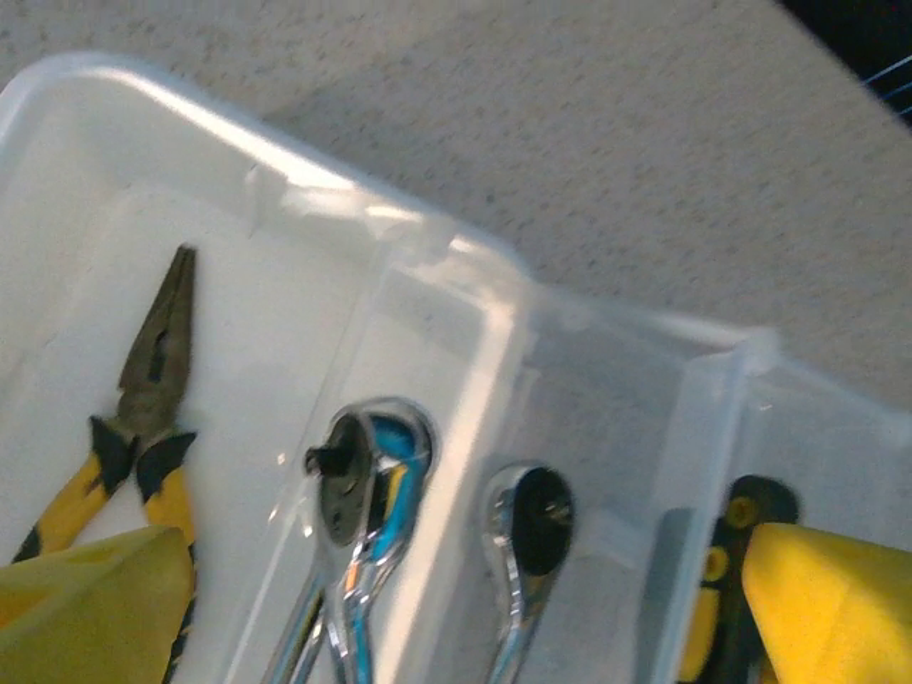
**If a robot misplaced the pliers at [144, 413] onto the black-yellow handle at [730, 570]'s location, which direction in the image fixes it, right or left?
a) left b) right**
a)

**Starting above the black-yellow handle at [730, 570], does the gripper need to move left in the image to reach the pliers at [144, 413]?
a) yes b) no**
a)

